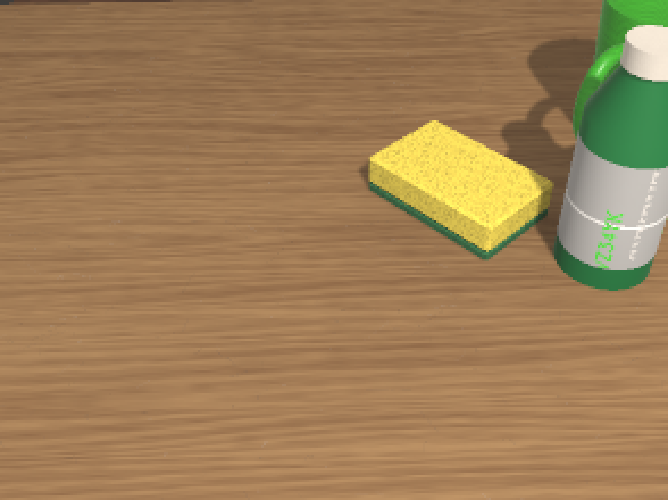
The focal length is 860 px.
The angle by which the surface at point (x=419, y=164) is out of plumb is 90 deg.
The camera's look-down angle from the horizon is 42 deg.
